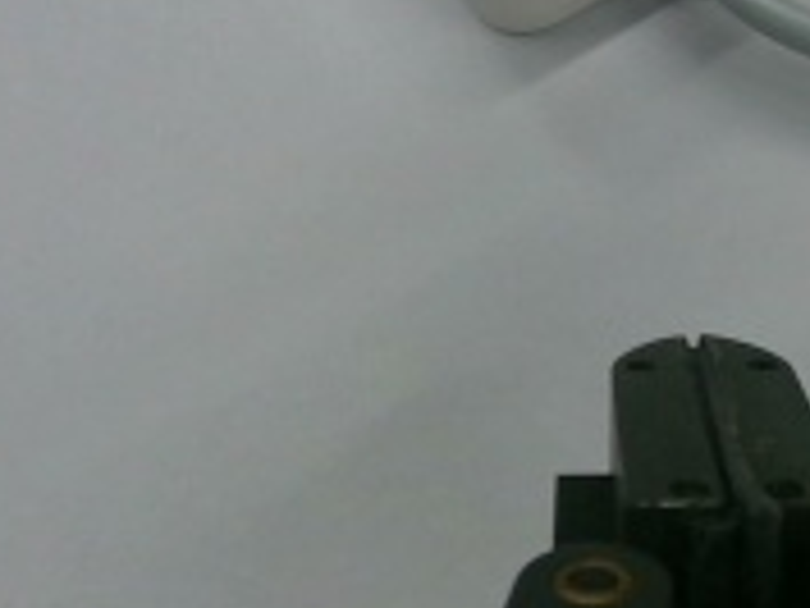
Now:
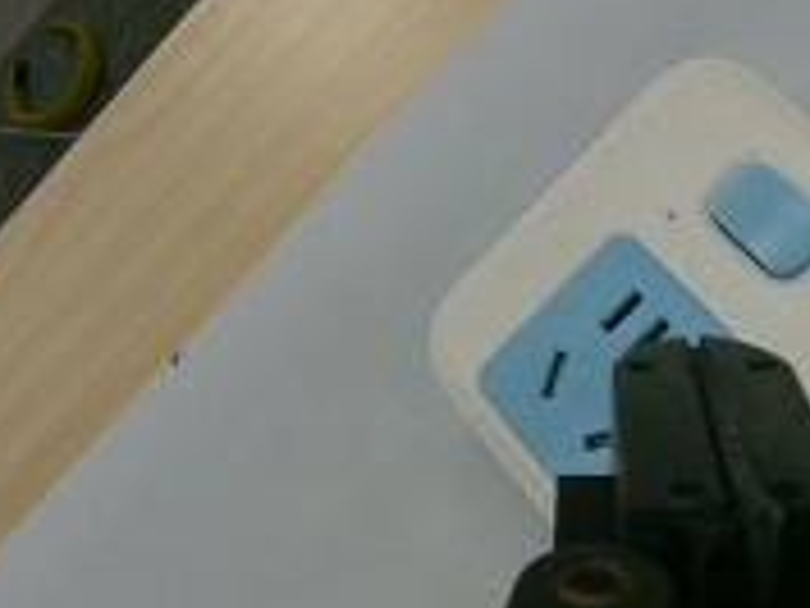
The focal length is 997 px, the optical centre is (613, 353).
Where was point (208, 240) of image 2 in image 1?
out of view
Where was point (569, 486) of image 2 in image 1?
on the gripper
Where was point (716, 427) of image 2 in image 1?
on the gripper
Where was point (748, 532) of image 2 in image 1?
on the gripper
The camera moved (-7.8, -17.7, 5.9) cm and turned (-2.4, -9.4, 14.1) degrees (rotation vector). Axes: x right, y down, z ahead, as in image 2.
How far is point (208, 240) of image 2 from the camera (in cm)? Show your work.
Same point in image 1: out of view, so can't triangulate
Depth ~ 25.7 cm
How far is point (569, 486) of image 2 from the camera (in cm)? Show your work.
Same point in image 1: it moves with the camera, so can't triangulate
Depth ~ 9.2 cm
